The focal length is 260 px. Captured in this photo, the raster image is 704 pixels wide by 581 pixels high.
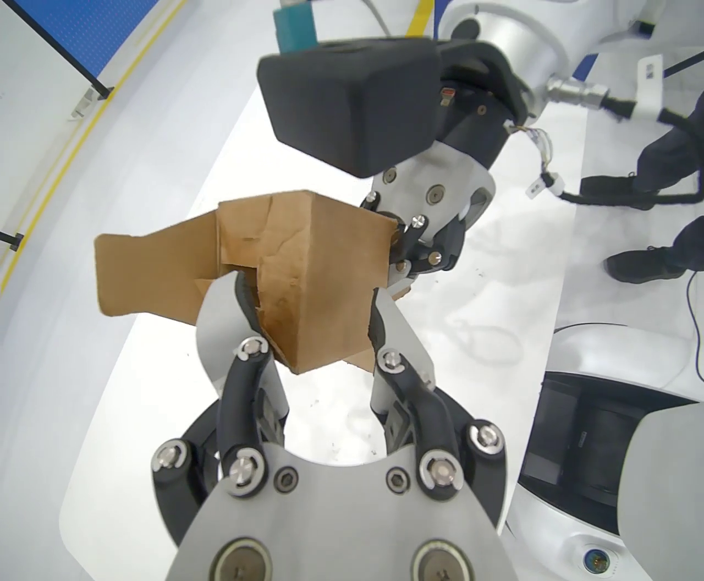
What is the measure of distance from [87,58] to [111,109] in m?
0.402

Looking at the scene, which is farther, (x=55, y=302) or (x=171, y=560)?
(x=55, y=302)

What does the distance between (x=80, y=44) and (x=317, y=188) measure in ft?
9.339

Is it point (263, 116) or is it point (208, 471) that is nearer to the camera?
point (208, 471)

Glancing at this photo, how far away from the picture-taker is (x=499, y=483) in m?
0.065

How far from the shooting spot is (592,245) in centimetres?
91.7

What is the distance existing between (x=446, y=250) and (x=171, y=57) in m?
2.947

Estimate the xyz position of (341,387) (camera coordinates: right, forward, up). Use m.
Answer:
(-0.001, 0.338, -0.116)

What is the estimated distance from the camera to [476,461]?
6.7 centimetres

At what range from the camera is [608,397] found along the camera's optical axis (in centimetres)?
55.3

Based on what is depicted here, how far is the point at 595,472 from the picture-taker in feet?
1.703

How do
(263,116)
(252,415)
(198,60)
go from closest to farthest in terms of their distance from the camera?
(252,415) < (263,116) < (198,60)

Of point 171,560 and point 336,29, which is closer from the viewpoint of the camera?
point 171,560

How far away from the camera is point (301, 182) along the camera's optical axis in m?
0.440

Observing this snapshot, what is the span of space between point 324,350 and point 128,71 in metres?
3.275

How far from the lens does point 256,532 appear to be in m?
0.050

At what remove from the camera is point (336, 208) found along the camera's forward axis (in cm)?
12.8

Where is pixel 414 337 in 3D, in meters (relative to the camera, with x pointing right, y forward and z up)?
(0.028, 0.101, -0.016)

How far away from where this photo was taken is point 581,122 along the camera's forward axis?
351 millimetres

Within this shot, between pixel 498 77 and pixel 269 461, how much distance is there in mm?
177

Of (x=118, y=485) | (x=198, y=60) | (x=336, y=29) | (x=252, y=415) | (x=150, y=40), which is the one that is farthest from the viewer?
(x=150, y=40)

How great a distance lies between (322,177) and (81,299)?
1.747 meters

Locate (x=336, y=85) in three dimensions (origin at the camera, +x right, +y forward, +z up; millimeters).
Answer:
(-1, 67, 56)
